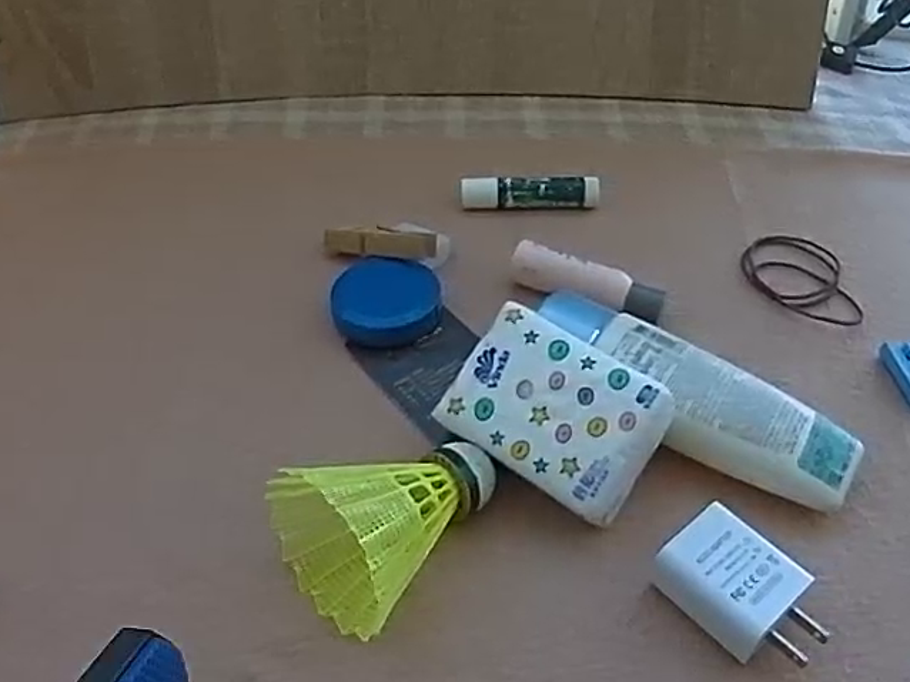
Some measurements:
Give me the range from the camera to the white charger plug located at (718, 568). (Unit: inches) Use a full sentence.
The white charger plug located at (718, 568) is at a depth of 11.4 inches.
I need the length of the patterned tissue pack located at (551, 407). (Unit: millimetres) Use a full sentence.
Taking its longest dimension, the patterned tissue pack located at (551, 407) measures about 76 millimetres.
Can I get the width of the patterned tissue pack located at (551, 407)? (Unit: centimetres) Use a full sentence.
The width of the patterned tissue pack located at (551, 407) is 5.3 centimetres.
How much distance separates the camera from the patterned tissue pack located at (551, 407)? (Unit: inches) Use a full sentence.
From the lens, the patterned tissue pack located at (551, 407) is about 12.4 inches away.
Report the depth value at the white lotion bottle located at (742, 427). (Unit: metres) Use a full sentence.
The white lotion bottle located at (742, 427) is at a depth of 0.329 metres.
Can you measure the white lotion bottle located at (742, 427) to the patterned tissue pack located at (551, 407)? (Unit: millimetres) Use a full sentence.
From the white lotion bottle located at (742, 427) to the patterned tissue pack located at (551, 407) it is 74 millimetres.
